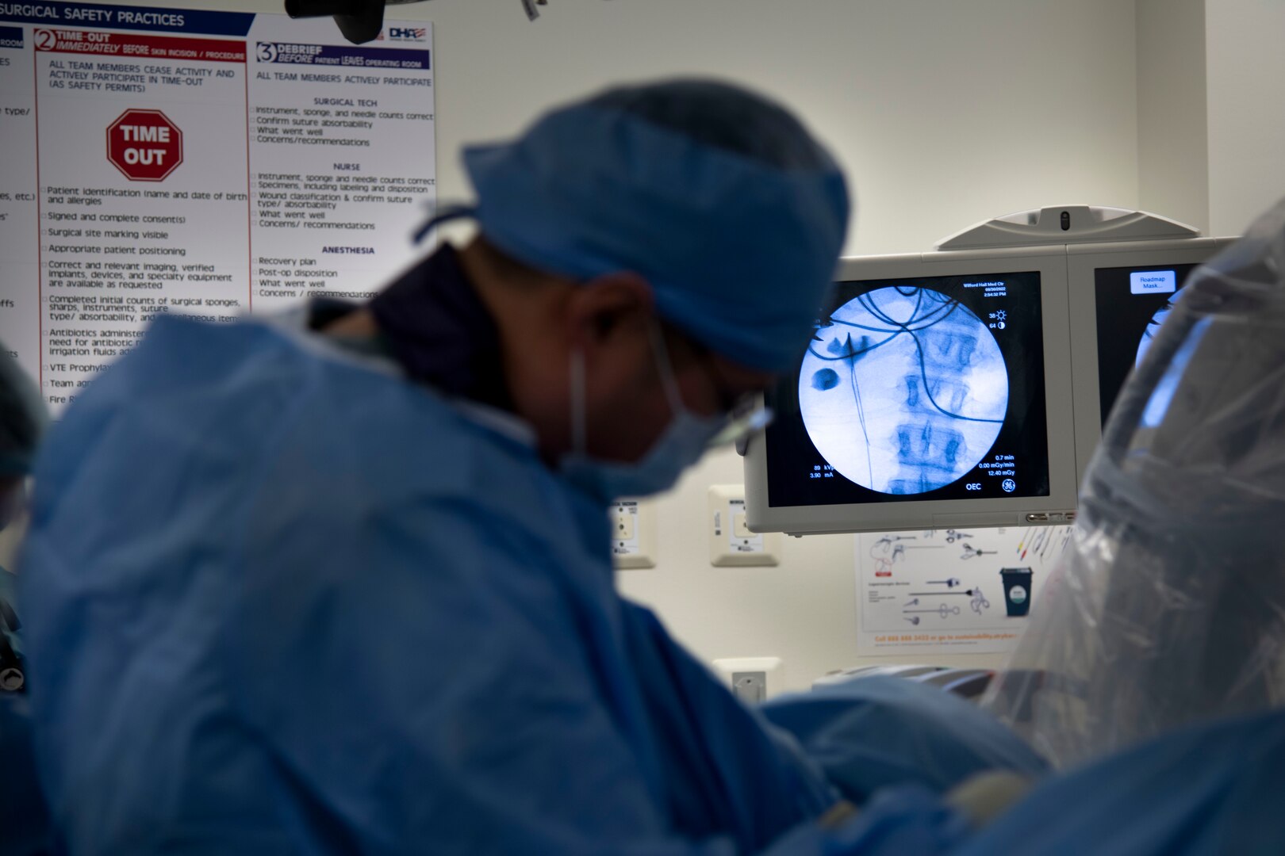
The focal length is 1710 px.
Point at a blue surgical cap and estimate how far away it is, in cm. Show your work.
Location: (677, 209)
Opposite edges: (469, 148), (837, 258)
Size in the image = √((837 - 469)² + (258 - 148)²) = 384 px
True size ≈ 25.9 cm
Depth = focal length · true size / size in the image = 1710 · 25.9 / 384 = 115.3 cm
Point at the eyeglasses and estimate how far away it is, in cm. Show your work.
Location: (729, 402)
Opposite edges: (676, 330), (750, 435)
Size in the image = √((750 - 676)² + (435 - 330)²) = 128 px
True size ≈ 9.6 cm
Depth = focal length · true size / size in the image = 1710 · 9.6 / 128 = 128.2 cm
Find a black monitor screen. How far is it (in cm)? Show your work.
Location: (916, 394)
Opposite edges: (767, 456), (1042, 343)
Size in the image = √((1042 - 767)² + (456 - 343)²) = 297 px
True size ≈ 33.8 cm
Depth = focal length · true size / size in the image = 1710 · 33.8 / 297 = 194.6 cm
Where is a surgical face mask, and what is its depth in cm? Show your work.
Location: (662, 451)
Opposite edges: (559, 466), (762, 410)
Size in the image = √((762 - 559)² + (466 - 410)²) = 211 px
True size ≈ 14.5 cm
Depth = focal length · true size / size in the image = 1710 · 14.5 / 211 = 117.5 cm
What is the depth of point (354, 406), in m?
1.08
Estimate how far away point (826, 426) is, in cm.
195.5
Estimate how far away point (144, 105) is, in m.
2.29
